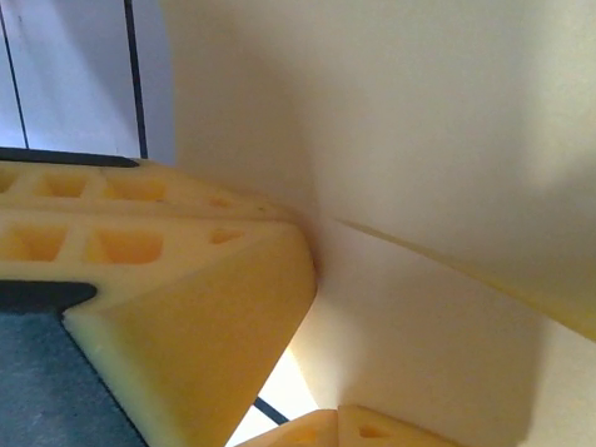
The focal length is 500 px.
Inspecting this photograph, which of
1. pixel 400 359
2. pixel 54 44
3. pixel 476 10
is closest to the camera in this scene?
pixel 476 10

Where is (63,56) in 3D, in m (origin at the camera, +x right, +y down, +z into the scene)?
(-0.070, -0.049, 0.153)

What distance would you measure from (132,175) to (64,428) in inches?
1.82

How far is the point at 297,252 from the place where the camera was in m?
0.082

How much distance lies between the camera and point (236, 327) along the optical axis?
0.235ft

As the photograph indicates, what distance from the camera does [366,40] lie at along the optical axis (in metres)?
0.070

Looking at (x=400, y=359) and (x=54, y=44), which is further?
(x=54, y=44)

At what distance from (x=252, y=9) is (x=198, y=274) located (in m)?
0.048

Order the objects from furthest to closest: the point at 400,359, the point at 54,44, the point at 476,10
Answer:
the point at 54,44 → the point at 400,359 → the point at 476,10

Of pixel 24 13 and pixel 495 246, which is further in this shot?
pixel 24 13

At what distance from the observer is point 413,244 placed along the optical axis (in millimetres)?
71

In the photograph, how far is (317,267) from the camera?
8.8 centimetres

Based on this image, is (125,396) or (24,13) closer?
(125,396)

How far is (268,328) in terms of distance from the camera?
0.078 metres

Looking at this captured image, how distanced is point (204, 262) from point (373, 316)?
30 millimetres

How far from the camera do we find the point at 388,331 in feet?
0.258

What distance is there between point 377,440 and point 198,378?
0.099 ft

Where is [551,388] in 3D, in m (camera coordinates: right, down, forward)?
(0.032, 0.021, 0.060)

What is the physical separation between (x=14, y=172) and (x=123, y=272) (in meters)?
0.039

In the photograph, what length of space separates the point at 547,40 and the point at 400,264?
36mm

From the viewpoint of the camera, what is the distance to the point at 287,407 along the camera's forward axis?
0.347 feet

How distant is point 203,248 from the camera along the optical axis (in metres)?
0.072

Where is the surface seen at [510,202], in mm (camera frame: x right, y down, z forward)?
(26, -3, 59)
